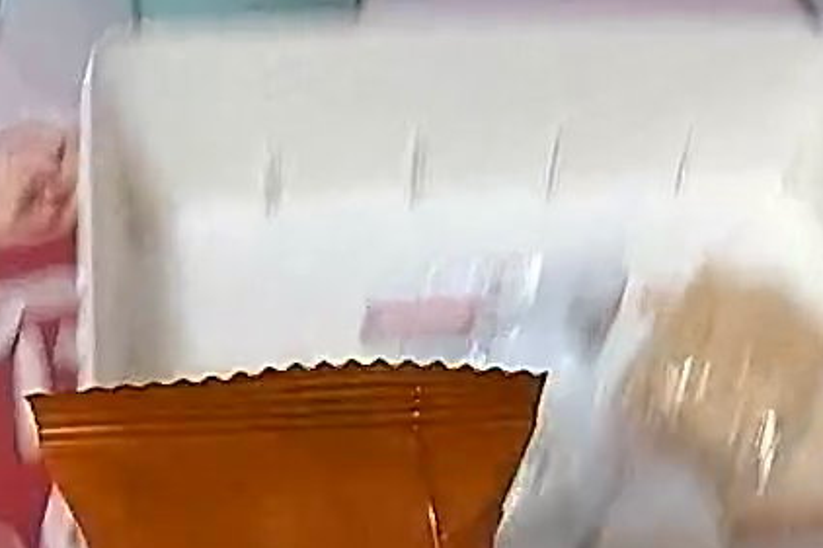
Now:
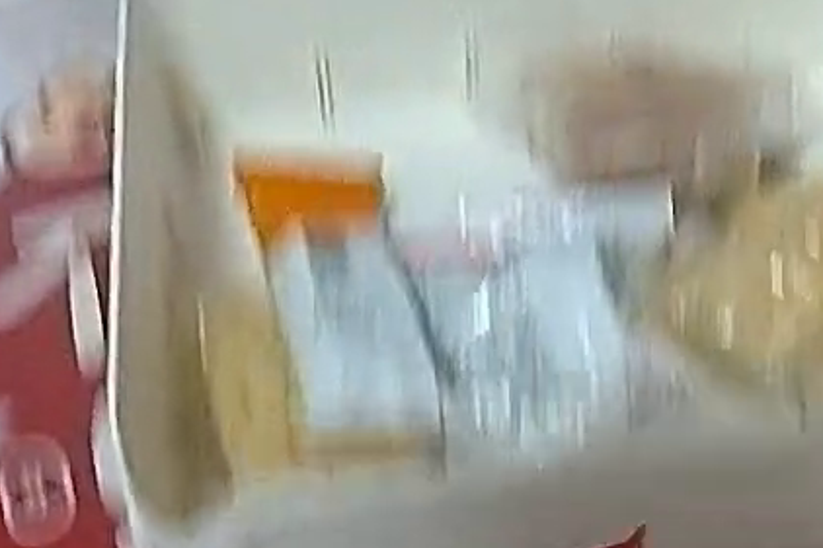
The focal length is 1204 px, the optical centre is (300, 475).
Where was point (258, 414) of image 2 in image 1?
hidden
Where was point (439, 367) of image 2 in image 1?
hidden
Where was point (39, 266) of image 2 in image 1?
out of view
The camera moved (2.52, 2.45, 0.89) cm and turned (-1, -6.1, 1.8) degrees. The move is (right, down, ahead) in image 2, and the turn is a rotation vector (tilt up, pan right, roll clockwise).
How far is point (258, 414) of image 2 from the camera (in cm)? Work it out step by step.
Match in image 1: hidden, so can't triangulate
Depth ≈ 35.3 cm
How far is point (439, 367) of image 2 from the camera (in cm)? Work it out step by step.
Match in image 1: hidden, so can't triangulate
Depth ≈ 34.7 cm
